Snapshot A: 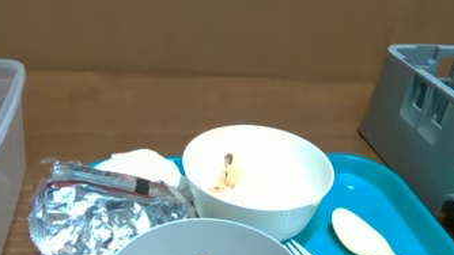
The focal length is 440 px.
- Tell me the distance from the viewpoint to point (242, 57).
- 62.0 cm
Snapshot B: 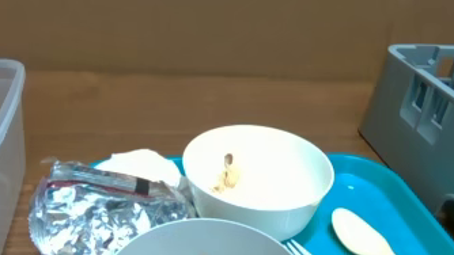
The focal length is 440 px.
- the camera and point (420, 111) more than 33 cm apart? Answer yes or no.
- yes
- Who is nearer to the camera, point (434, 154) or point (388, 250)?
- point (388, 250)
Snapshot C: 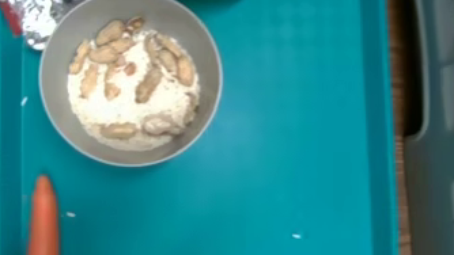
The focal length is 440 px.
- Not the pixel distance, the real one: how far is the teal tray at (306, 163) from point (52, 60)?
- 20.6 cm
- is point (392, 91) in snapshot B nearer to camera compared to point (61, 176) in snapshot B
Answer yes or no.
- no
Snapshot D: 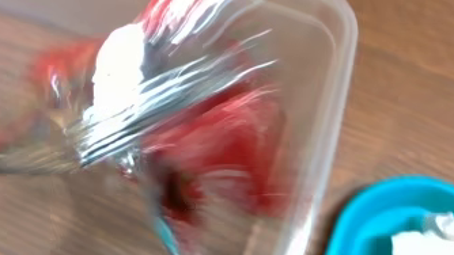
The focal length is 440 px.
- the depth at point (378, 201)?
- 24.7 cm
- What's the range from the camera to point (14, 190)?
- 25.3 cm
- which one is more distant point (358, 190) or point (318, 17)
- point (358, 190)
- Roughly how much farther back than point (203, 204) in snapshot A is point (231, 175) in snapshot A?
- 7.1 cm
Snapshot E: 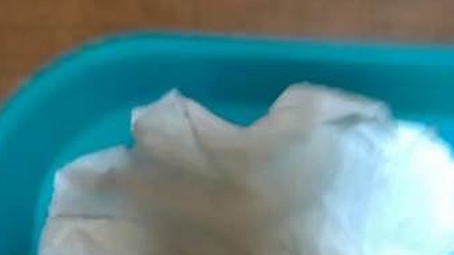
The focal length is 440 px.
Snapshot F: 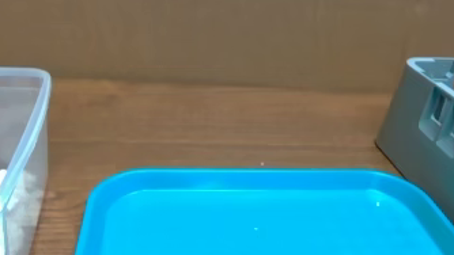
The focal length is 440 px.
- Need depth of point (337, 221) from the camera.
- 38.2 cm
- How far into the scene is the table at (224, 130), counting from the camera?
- 51.1 cm
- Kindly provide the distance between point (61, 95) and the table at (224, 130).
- 21.4 cm
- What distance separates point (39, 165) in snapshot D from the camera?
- 25.9 cm
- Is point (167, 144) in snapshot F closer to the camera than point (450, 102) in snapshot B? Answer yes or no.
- no
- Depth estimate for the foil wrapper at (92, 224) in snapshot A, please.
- 28.8 cm
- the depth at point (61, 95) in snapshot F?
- 55.4 cm
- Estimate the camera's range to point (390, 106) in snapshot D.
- 27.7 cm
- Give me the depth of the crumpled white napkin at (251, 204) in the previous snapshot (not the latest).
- 9.3 cm
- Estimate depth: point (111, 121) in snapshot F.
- 50.9 cm
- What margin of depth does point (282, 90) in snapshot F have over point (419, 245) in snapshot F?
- 26.9 cm
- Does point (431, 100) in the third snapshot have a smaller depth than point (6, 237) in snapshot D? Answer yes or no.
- no
